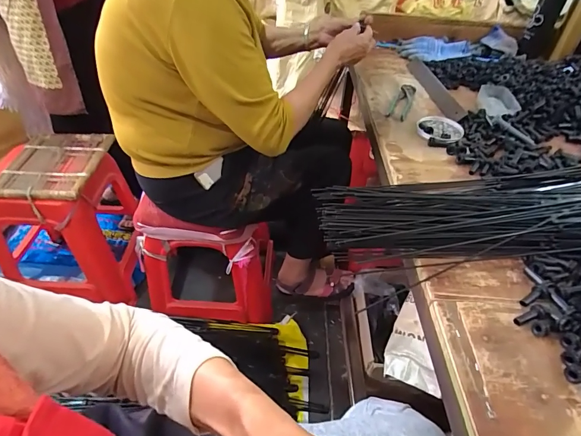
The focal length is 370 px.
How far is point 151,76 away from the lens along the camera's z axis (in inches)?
26.49

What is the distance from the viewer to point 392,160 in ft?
2.219

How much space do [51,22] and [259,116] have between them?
0.692 metres

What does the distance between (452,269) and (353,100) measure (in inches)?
34.37

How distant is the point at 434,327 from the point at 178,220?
0.657 metres

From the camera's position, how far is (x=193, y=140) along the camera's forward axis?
75.8 centimetres

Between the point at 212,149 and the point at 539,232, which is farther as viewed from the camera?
the point at 212,149

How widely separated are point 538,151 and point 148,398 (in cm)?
75.1

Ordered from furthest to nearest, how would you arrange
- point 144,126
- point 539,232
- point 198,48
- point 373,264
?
point 373,264, point 144,126, point 198,48, point 539,232

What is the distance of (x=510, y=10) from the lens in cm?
179.7

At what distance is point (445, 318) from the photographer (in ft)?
1.453

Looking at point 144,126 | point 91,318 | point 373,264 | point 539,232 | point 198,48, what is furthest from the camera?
point 373,264

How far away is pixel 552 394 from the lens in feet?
1.253

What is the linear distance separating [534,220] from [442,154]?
8.93 inches

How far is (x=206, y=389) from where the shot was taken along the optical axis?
0.943 feet

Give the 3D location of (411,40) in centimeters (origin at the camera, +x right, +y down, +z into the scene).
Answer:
(33.6, -49.0, 102.3)

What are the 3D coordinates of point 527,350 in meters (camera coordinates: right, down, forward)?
(0.266, 0.148, 0.416)

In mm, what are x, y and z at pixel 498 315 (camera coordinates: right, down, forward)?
(252, 118, 448)

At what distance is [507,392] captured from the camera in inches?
14.99

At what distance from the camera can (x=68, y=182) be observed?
1.008 meters

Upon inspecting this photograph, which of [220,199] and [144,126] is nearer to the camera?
[144,126]

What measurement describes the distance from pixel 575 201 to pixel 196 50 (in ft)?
2.114

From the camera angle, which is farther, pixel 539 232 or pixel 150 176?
pixel 150 176
